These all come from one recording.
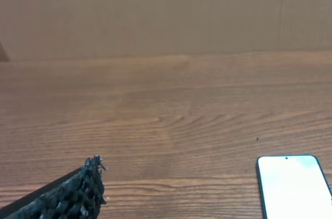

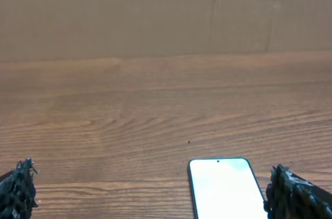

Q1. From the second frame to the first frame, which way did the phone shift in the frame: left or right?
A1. Right.

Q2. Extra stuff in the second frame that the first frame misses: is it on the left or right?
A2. Right.

